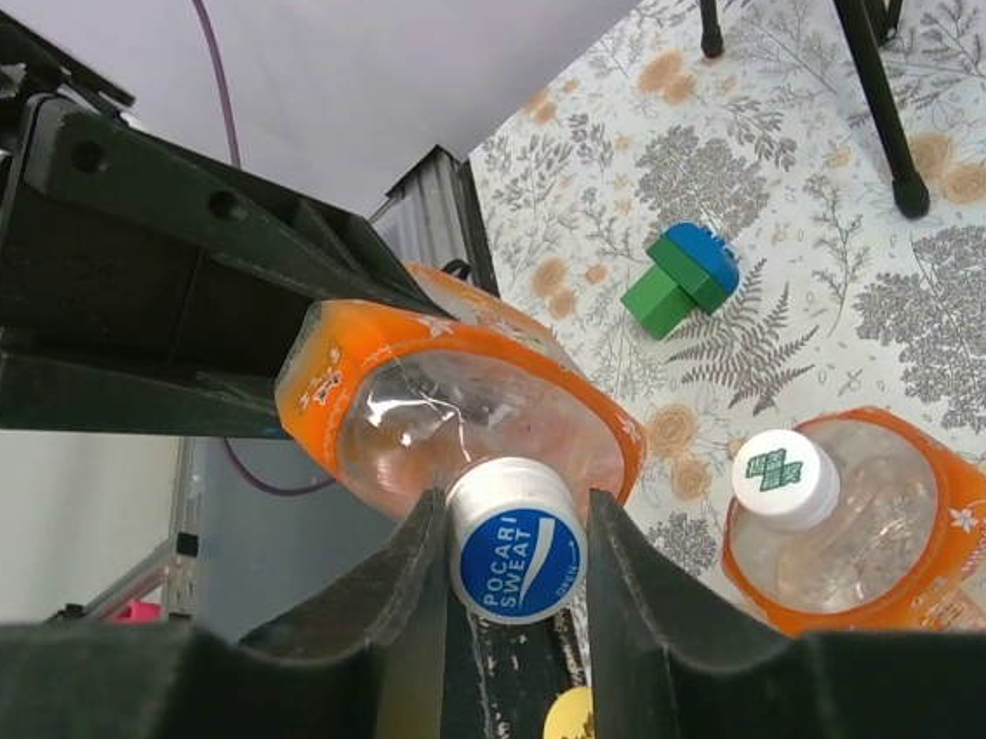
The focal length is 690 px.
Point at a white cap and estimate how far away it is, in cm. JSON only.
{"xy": [783, 477], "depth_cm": 21.2}
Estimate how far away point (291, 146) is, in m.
0.795
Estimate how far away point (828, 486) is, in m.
0.208
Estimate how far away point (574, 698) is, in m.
0.211
